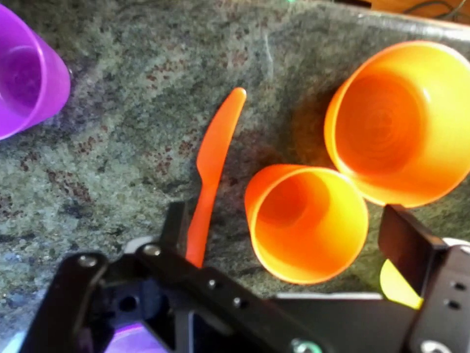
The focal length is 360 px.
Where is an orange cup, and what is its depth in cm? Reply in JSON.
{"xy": [407, 116], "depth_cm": 30.7}
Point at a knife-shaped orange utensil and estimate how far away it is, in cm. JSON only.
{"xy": [218, 138], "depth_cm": 29.5}
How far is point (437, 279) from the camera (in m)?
0.093
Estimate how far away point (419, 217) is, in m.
0.329
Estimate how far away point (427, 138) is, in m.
0.306
